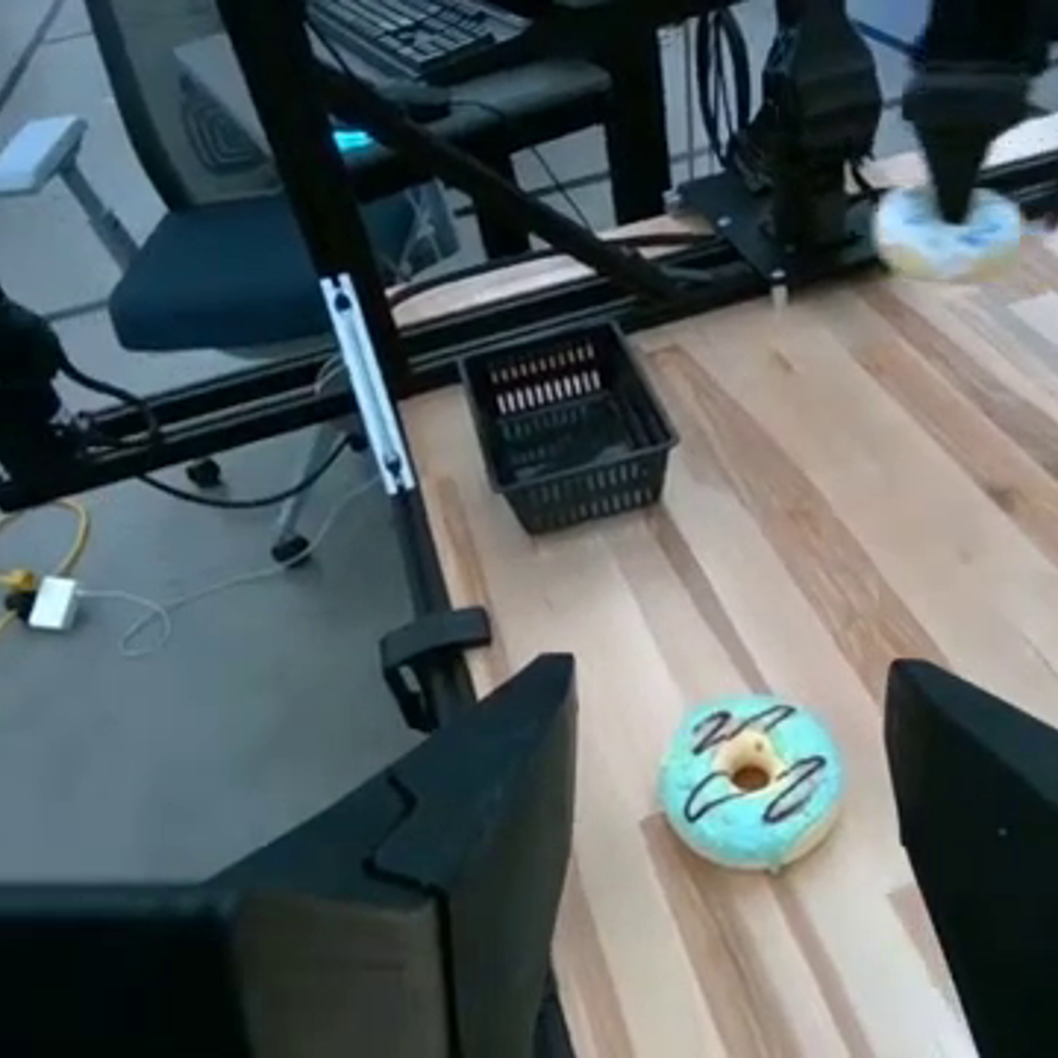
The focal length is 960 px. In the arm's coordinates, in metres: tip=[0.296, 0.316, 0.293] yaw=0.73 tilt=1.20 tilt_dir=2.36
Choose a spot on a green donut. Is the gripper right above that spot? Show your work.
Green donut: pixel (753, 780)
Spot straight below the gripper: below the image
Offset right in the image ≈ -0.005 m
Offset up in the image ≈ 0.173 m
Image right, in the arm's axes = (cos(yaw), sin(yaw)) = (cos(0.73), sin(0.73)) = (0.745, 0.667)
Image up, in the arm's axes = (-sin(yaw), cos(yaw)) = (-0.667, 0.745)
Move = offset right × image right + offset up × image up = -0.005 × (0.745, 0.667) + 0.173 × (-0.667, 0.745) = (-0.119, 0.126) m
New position = tip + move = (0.296, 0.316) + (-0.119, 0.126) = (0.177, 0.442) m
Distance to move = √((-0.119)² + 0.126²) = 0.173 m
Lined up (within 0.02 m)? 0.173 ≥ 0.02, so no
